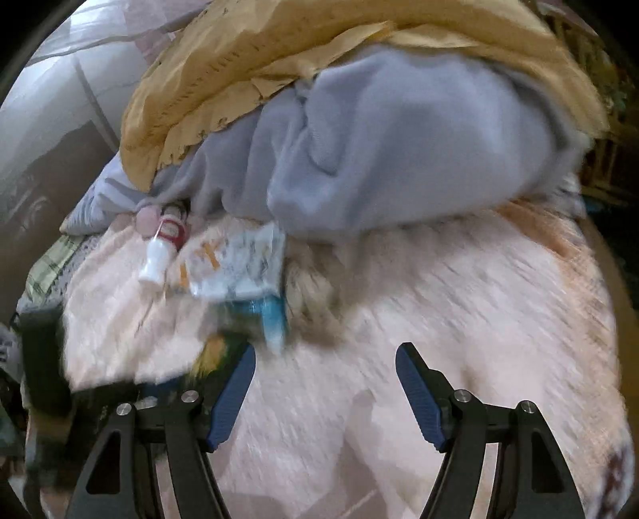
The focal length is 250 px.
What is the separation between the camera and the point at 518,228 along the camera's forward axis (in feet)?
0.476

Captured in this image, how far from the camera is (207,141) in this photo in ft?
0.684

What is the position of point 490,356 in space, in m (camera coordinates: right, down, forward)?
(0.101, 0.044, 0.118)

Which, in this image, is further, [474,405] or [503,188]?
[503,188]

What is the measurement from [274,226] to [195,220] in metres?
0.205

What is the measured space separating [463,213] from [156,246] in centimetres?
35.9

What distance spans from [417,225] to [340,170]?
95 millimetres

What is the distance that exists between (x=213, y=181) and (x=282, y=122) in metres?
0.114

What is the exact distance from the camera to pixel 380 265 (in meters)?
0.189

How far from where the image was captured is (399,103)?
0.331 ft

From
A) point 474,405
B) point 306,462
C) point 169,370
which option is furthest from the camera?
point 169,370

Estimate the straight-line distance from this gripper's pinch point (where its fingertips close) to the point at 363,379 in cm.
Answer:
4.1

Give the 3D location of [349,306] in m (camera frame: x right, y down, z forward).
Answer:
(0.021, 0.017, 0.183)

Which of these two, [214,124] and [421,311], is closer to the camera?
[421,311]

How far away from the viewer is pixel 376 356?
154 mm

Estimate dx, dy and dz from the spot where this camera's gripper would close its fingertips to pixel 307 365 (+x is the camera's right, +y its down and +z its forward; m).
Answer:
(-0.011, 0.023, 0.040)

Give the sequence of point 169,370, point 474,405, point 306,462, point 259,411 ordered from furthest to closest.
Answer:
point 169,370 → point 259,411 → point 306,462 → point 474,405

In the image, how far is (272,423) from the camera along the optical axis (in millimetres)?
152

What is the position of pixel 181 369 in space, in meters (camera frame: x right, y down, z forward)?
(-0.140, 0.087, 0.207)

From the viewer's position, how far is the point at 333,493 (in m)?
0.109

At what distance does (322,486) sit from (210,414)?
0.103 meters

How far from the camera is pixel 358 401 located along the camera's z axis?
0.463 ft

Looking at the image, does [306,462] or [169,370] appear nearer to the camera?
[306,462]

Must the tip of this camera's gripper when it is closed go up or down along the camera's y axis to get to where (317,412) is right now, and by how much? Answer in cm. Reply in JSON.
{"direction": "down", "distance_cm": 4.9}

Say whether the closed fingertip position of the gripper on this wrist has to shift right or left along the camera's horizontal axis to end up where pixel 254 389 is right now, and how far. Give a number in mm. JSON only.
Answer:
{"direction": "left", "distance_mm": 53}

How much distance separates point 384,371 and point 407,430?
0.136 ft

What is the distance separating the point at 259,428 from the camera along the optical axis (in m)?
0.153
